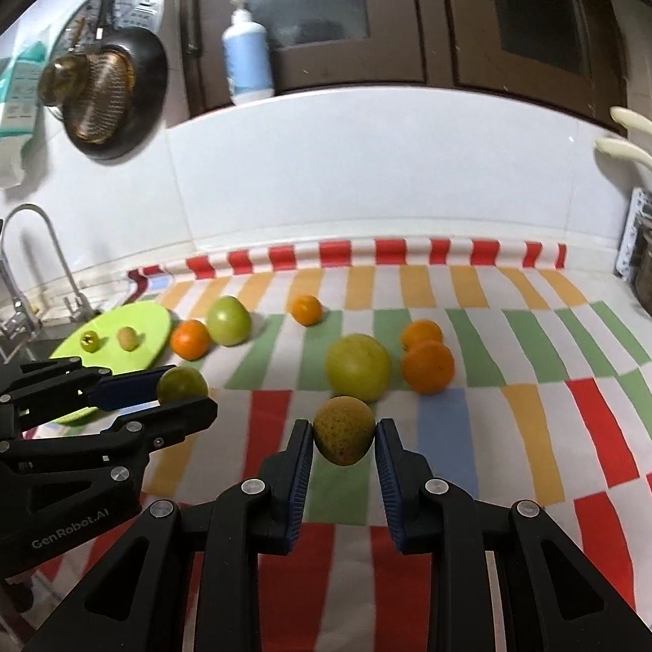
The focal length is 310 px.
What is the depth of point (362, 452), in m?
0.12
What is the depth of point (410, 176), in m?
0.36
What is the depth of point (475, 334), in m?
0.29
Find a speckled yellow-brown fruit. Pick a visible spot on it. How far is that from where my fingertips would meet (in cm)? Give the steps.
Where the fingertips would meet: at (345, 430), depth ~ 12.9 cm
Speckled yellow-brown fruit: at (344, 430), depth ~ 11.2 cm
Forward = object depth - fingertip depth = 11.2 - 12.9 = -1.7 cm
Right of the fingertips ~ -0.1 cm
Down from the fingertips ~ -0.5 cm
Distance = sqrt(forward**2 + right**2 + down**2) = sqrt((-1.7)**2 + (-0.1)**2 + (-0.5)**2) = 1.8 cm
